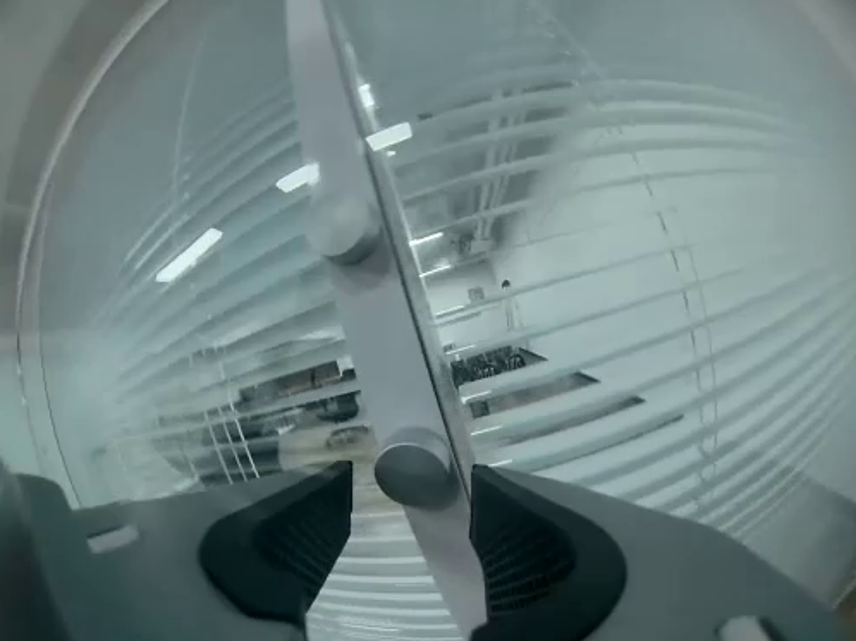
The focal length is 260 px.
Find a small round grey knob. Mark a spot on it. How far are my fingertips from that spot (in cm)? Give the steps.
Where the fingertips would meet: at (401, 470), depth ≈ 10.7 cm
Small round grey knob: at (413, 463), depth ≈ 9.6 cm
Ahead = object depth − fingertip depth = 9.6 − 10.7 = -1.1 cm
Right of the fingertips ≈ 0.6 cm
Down from the fingertips ≈ -0.9 cm
Total distance = √(ahead² + right² + down²) = √((-1.1)² + 0.6² + (-0.9)²) = 1.5 cm
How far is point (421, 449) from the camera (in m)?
0.10
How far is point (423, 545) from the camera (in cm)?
11.3
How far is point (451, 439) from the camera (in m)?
0.11
